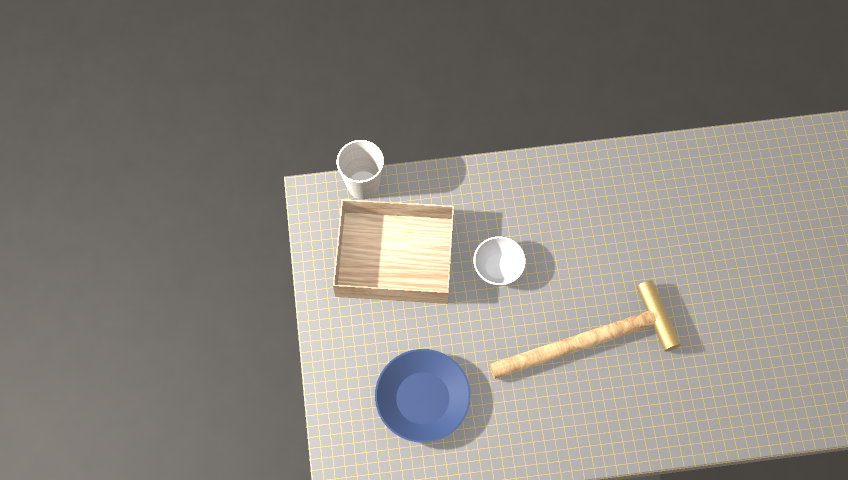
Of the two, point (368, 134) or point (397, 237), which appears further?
point (368, 134)

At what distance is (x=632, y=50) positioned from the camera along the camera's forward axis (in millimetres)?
2700

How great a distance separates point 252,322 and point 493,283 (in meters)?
0.812

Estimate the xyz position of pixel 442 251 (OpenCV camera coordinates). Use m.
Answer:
(0.030, 0.018, 1.853)

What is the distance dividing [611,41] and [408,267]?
3.625ft

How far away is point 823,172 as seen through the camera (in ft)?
6.251

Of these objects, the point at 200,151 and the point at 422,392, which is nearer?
the point at 422,392

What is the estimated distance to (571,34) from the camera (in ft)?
8.914

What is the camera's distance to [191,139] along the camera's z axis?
262.0 cm

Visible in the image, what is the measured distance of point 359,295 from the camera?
1815 millimetres

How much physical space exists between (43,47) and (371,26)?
768 millimetres

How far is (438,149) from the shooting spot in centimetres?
260.7

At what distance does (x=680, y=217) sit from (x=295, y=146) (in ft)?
3.387

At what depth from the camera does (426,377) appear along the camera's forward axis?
177.5cm

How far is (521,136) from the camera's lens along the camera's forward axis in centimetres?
261.8

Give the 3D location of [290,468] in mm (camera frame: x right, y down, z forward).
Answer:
(-269, 461, 2341)
